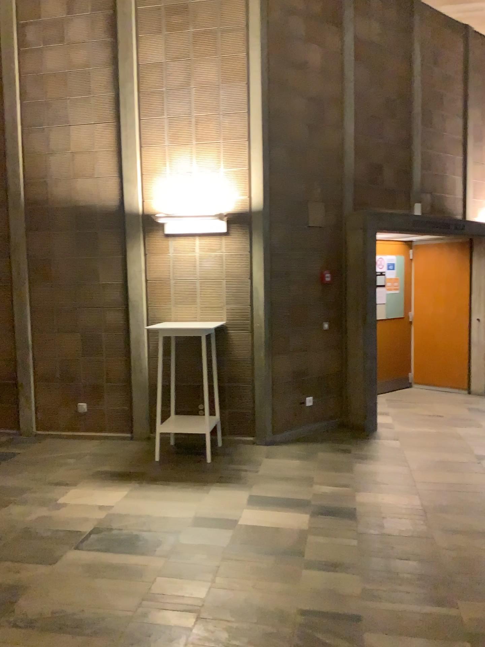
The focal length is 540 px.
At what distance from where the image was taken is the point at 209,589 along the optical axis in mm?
2707

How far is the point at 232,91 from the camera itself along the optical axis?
16.1 ft

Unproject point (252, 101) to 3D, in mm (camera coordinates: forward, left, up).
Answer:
(4883, -101, 1960)

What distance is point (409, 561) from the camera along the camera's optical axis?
2951mm

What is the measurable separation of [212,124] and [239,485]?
10.5 feet

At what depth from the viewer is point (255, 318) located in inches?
195

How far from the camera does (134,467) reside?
14.6 feet

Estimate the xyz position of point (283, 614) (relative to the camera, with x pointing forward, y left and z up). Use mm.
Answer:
(2506, -194, -1391)

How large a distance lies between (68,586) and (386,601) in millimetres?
1600

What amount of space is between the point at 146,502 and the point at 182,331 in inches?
60.1

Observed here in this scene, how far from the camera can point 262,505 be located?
3697 millimetres

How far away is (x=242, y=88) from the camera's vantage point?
490cm

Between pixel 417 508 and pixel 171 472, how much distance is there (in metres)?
1.89

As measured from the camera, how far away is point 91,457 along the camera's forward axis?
185 inches

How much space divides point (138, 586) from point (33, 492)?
1.58 metres

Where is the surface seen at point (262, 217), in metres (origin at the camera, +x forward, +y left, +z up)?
(4.93, -0.20, 0.91)

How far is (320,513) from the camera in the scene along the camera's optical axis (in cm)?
357
